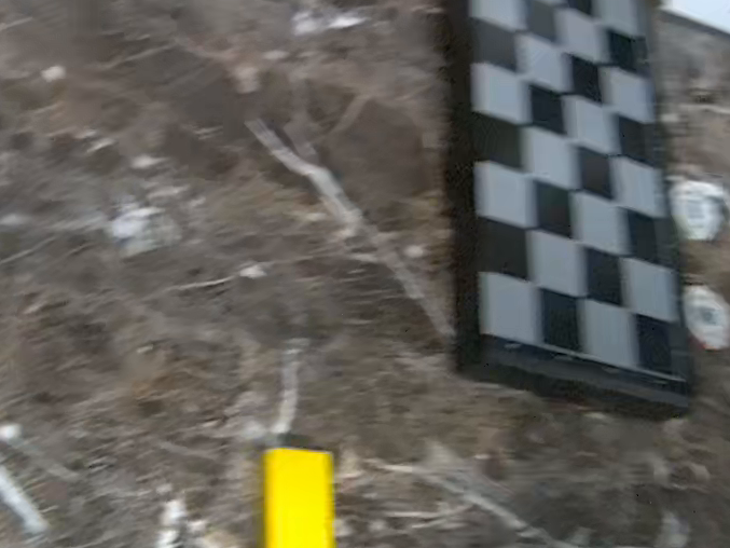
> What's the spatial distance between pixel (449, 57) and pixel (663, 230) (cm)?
15.8
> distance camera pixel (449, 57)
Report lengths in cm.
48.3
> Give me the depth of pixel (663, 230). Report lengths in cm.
47.3
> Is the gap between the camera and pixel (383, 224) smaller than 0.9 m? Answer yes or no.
Yes.
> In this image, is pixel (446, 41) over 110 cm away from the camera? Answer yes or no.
No.
